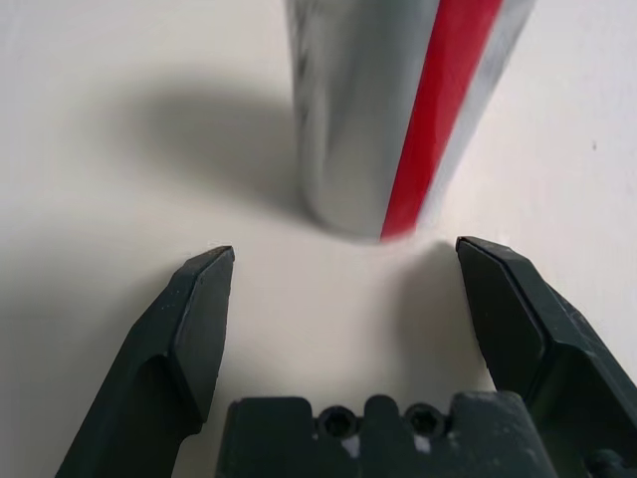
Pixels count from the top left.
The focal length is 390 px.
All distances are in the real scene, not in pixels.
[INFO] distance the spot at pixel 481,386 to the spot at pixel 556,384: 4.1 cm
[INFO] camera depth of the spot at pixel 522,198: 14.4 cm
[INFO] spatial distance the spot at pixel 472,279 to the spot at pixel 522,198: 5.0 cm
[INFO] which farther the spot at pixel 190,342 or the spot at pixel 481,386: the spot at pixel 481,386
